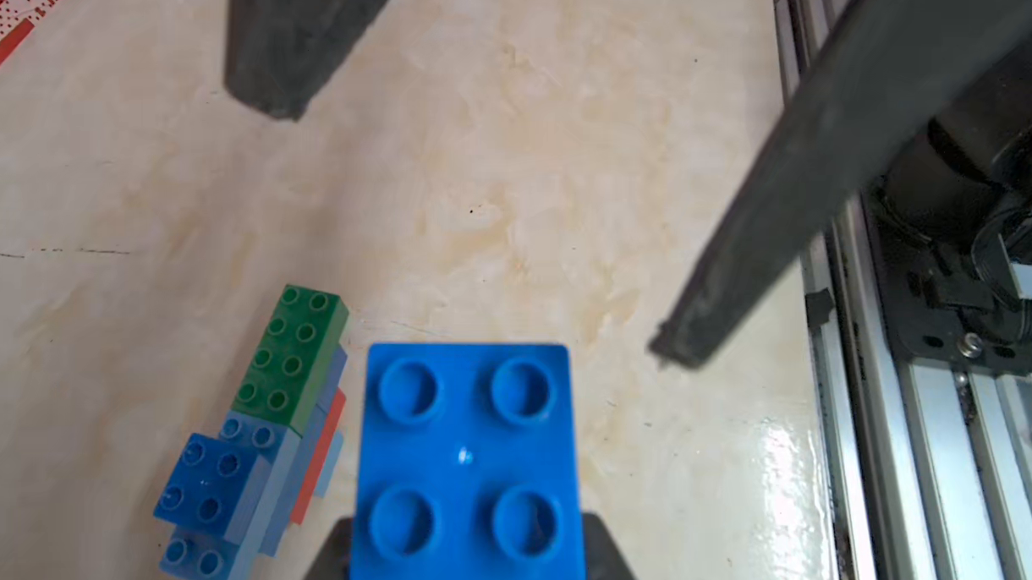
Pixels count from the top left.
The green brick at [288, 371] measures 3.7 cm across.
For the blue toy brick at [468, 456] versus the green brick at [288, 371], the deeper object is the green brick.
